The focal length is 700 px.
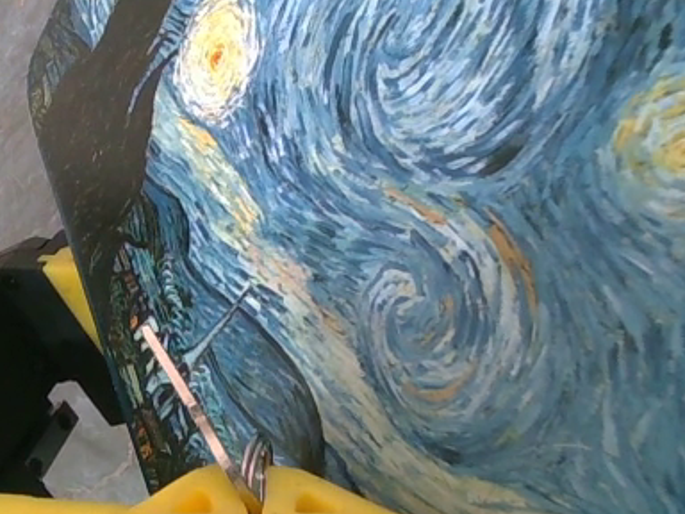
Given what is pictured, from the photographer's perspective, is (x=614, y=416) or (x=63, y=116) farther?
(x=63, y=116)

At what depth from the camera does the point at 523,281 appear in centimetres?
7.8

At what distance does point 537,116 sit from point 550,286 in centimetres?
1.8

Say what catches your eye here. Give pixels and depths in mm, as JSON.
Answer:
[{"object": "key", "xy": [209, 436], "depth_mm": 112}]

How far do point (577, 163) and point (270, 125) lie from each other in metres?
0.049

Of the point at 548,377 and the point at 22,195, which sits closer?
the point at 548,377

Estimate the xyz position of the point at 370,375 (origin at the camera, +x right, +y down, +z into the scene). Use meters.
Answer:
(0.003, 0.015, 0.092)

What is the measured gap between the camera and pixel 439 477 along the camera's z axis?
84 millimetres

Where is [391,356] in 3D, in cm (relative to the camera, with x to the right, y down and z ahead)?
(0.6, 1.2, 9.0)

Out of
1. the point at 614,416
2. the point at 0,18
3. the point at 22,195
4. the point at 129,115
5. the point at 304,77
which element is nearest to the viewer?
the point at 614,416

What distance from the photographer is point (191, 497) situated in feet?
0.266

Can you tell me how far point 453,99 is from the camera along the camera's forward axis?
0.279 feet

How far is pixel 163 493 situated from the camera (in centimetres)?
8.2

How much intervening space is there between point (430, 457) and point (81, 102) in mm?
110

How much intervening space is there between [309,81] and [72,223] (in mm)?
76

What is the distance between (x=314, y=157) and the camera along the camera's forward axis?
100 mm

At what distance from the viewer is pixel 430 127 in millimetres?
87

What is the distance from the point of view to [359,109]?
0.095 metres
